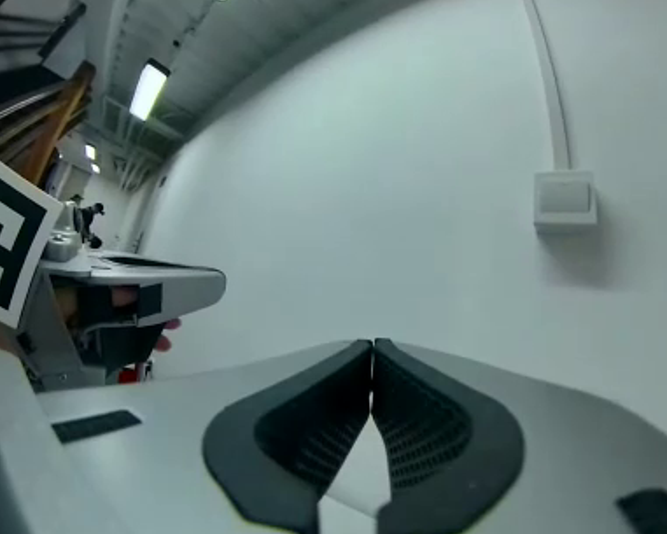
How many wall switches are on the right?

One

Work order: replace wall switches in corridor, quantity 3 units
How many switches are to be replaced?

3 units

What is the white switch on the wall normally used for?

It is normally used to turn lights on and off.

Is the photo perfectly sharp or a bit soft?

A bit soft

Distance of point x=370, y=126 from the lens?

Approximately 628 millimeters.

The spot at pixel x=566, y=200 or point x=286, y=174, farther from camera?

Point x=286, y=174.

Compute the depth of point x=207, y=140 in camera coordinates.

Approximately 1855 millimeters.

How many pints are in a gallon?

There are 8 pints in a gallon.

